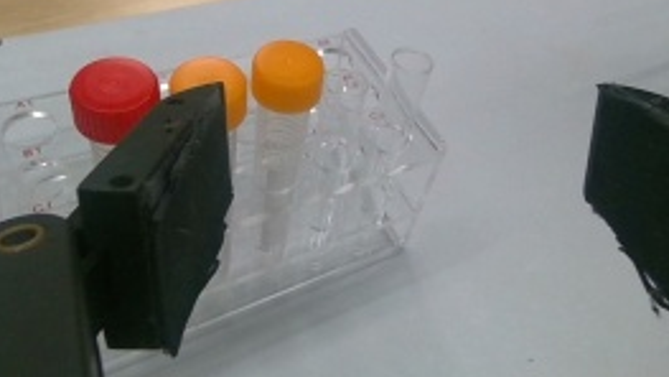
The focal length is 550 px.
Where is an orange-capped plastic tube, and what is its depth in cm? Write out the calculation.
Position in the image: (288, 64)
Endpoints: (288, 42), (288, 113)
Apparent size = 113 − 42 = 71 px
Real size ≈ 2.1 cm
Depth = focal length × real size ÷ apparent size = 550 × 2.1 ÷ 71 = 16.3 cm
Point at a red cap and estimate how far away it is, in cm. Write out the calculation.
Position in the image: (115, 82)
Endpoints: (76, 128), (141, 63)
Apparent size = √((141 − 76)² + (128 − 63)²) = 92 px
Real size ≈ 2.2 cm
Depth = focal length × real size ÷ apparent size = 550 × 2.2 ÷ 92 = 13.2 cm
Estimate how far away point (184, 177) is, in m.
0.075
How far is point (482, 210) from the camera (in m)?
0.287
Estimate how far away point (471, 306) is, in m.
0.248
